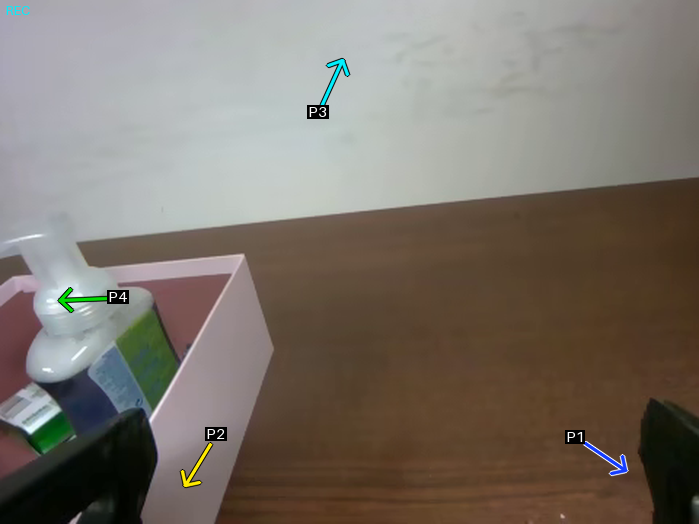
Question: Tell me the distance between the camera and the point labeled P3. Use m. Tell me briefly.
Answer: Around 0.543 m.

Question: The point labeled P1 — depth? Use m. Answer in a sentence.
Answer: The depth is 0.253 m.

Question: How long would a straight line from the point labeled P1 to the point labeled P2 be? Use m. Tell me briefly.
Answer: Best guess: 0.237 m.

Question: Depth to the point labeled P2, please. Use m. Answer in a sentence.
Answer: The depth is 0.244 m.

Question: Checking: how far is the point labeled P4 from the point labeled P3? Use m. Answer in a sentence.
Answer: That's roughly 0.407 m.

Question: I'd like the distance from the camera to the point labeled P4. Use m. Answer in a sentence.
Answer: I'd estimate 0.260 m.

